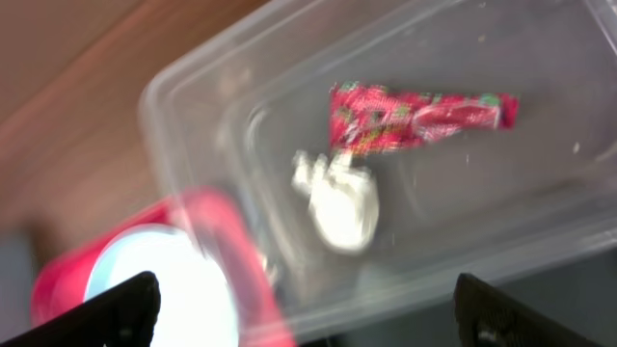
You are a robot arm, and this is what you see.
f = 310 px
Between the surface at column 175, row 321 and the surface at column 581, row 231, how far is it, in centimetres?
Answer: 36.4 cm
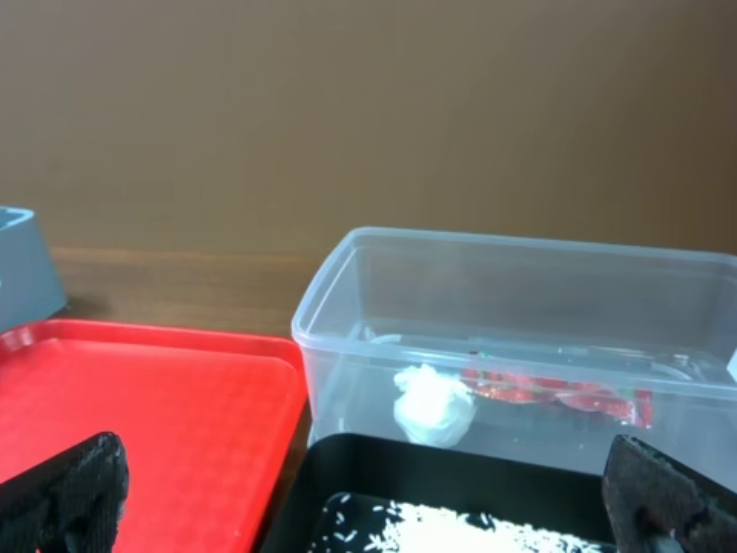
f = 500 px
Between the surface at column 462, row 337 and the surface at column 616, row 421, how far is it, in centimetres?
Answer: 20.1 cm
